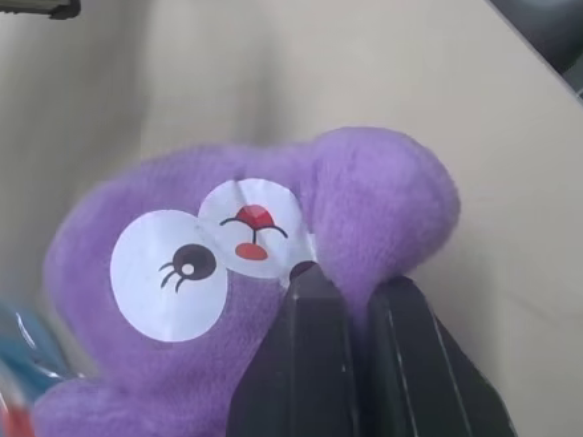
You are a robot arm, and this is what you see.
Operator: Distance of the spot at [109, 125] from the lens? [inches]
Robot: 7.9 in
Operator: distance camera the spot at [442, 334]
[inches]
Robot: 2.8 in
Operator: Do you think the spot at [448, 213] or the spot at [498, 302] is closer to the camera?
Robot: The spot at [448, 213]
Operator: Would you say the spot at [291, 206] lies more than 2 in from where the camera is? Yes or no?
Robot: Yes
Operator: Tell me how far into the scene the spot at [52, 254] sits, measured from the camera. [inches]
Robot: 4.5 in
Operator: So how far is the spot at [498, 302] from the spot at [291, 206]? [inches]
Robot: 2.5 in
